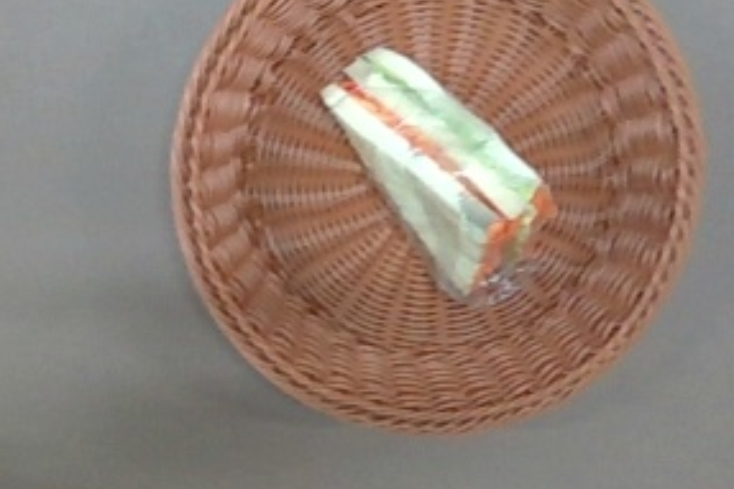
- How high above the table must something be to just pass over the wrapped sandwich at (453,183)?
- 0.131 m
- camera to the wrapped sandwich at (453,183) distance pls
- 0.489 m
